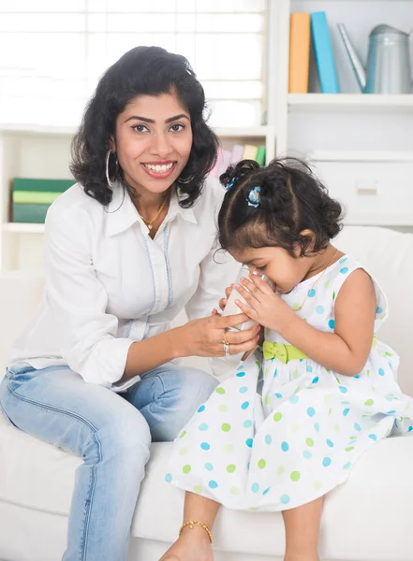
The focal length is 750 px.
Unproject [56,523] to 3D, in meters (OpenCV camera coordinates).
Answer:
(-0.30, 0.48, 1.50)

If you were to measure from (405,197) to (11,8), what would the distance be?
72.1 inches

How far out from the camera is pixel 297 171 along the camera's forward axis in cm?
150

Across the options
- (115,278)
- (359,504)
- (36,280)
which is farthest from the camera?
(36,280)

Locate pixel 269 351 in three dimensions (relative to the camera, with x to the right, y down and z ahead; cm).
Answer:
(13, 15, 155)

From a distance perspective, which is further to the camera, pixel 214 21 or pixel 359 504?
pixel 214 21

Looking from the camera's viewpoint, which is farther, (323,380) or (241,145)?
(241,145)

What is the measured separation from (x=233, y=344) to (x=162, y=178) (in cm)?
38

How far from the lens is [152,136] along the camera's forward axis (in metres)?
1.53

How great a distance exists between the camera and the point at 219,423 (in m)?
1.44

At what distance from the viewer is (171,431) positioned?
1568 millimetres

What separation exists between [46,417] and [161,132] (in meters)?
0.62

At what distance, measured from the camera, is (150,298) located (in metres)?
1.63

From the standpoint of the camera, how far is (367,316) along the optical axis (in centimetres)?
142

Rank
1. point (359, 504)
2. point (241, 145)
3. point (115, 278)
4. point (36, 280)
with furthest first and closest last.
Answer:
point (241, 145) > point (36, 280) > point (115, 278) > point (359, 504)

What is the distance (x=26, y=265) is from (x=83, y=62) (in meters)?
0.90

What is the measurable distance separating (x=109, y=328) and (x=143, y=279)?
0.13 metres

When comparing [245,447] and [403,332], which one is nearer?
[245,447]

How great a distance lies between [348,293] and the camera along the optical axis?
56.5 inches

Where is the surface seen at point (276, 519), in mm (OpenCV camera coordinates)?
(127, 434, 1367)

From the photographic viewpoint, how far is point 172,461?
54.9 inches

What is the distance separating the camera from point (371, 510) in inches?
52.4

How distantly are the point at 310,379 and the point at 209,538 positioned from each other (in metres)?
0.36
